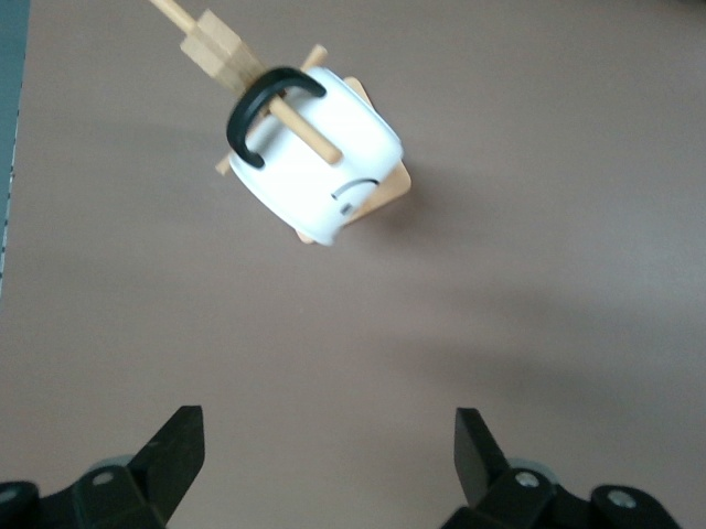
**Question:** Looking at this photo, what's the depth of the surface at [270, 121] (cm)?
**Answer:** 26.9 centimeters from the camera.

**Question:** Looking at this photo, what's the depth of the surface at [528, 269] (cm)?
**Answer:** 53.4 centimeters from the camera.

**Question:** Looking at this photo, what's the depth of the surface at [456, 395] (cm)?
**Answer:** 55.4 centimeters from the camera.

